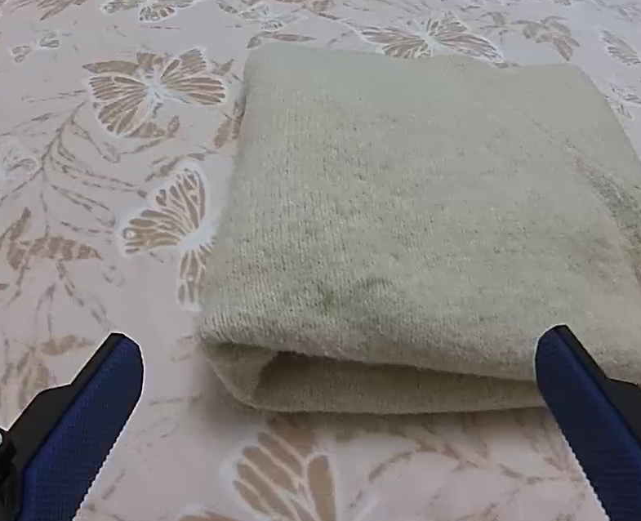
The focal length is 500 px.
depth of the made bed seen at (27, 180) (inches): 12
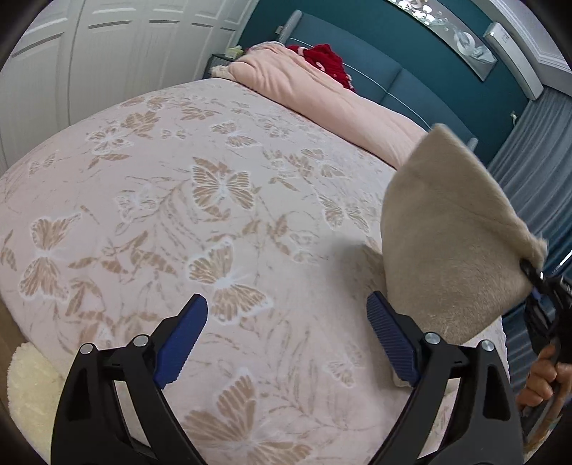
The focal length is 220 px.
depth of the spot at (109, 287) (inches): 7
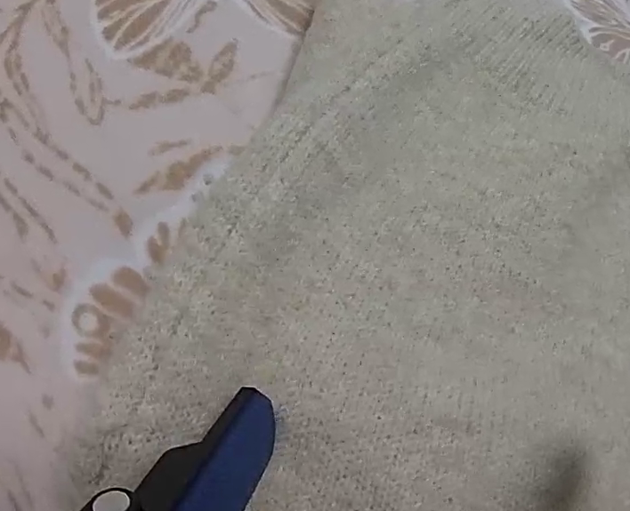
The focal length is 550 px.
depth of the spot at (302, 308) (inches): 5
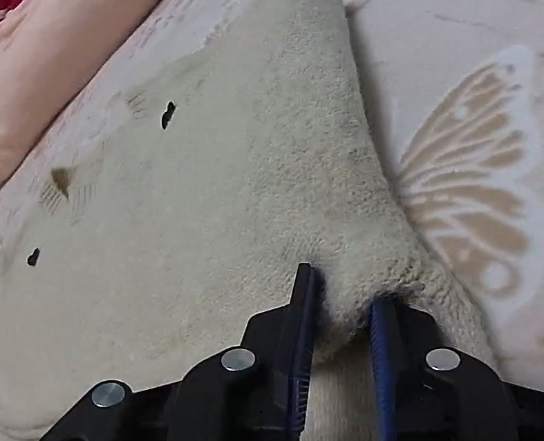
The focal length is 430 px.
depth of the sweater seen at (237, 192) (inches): 7
